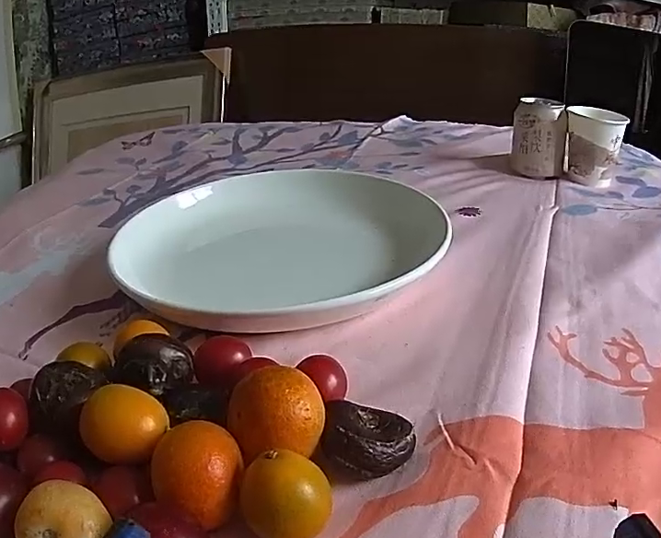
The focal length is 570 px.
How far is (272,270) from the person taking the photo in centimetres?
42.6

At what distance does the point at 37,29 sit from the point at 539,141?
165.8 centimetres

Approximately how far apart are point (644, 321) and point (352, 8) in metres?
1.296

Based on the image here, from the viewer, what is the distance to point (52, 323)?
38.8cm

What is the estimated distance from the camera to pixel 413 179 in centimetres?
62.5

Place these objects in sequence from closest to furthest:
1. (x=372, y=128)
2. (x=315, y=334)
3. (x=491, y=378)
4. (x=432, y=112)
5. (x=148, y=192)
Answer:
(x=491, y=378)
(x=315, y=334)
(x=148, y=192)
(x=372, y=128)
(x=432, y=112)

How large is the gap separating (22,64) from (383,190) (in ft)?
5.208

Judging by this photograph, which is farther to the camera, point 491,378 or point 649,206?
point 649,206

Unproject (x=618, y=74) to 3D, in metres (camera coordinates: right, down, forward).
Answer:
(0.656, -0.486, 1.165)

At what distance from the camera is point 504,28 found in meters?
1.271

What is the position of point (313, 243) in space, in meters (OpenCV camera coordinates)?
(-0.014, -0.021, 0.462)

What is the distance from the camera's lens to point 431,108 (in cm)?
138.2

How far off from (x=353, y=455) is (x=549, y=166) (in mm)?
504

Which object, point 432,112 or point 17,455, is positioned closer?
point 17,455

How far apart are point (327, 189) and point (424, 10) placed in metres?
1.075

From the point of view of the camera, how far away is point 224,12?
145.5cm

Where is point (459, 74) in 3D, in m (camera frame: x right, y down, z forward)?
(0.309, -0.494, 1.337)

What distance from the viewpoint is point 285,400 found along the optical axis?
0.762 feet

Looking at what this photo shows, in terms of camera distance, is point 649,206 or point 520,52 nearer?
point 649,206

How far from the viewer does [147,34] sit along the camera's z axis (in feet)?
5.131

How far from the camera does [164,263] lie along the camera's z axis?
17.30 inches

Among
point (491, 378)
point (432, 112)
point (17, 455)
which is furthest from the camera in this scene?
point (432, 112)

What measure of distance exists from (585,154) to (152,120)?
4.028ft
